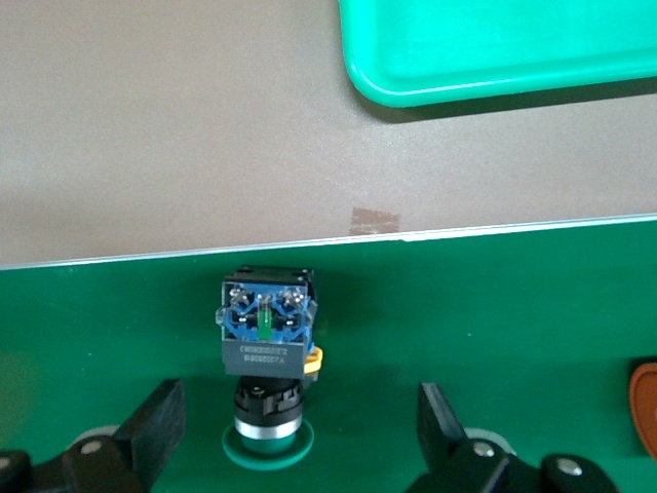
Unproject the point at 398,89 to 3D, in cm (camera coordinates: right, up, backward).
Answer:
(3.6, 8.6, -21.4)

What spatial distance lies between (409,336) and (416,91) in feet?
0.419

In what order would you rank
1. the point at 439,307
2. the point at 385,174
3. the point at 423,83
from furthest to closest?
1. the point at 385,174
2. the point at 423,83
3. the point at 439,307

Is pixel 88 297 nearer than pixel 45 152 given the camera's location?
Yes

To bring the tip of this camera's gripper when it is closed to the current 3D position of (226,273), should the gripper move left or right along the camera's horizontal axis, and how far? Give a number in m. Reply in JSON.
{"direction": "left", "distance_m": 0.036}

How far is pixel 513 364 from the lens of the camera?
17.4 centimetres

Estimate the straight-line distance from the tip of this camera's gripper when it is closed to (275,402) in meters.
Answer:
0.013

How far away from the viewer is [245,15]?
0.780 ft

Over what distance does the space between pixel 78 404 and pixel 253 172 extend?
154 mm

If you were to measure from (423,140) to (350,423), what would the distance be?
0.162 metres

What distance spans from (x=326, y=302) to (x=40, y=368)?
0.470 feet

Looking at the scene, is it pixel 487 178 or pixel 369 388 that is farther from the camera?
pixel 487 178

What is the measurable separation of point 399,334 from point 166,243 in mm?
163

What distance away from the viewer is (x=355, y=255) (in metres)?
0.174

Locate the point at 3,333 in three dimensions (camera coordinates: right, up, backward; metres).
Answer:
(-0.158, -0.041, -0.189)

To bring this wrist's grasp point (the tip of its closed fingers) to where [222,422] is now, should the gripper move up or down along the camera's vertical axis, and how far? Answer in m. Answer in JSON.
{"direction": "down", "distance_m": 0.022}

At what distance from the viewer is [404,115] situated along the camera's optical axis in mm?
237

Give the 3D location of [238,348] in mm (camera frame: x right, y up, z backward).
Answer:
(-36, -39, -154)

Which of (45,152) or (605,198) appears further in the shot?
(45,152)

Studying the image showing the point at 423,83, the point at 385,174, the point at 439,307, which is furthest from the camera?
the point at 385,174

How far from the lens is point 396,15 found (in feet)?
0.758

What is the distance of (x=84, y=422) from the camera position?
0.627ft

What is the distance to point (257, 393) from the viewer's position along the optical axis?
157mm

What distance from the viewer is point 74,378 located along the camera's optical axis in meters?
0.189

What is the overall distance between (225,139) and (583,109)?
21.4 centimetres

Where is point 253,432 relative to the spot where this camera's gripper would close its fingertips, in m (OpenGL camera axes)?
(-0.021, -0.014, 0.005)

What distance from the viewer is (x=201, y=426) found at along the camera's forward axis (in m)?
0.187
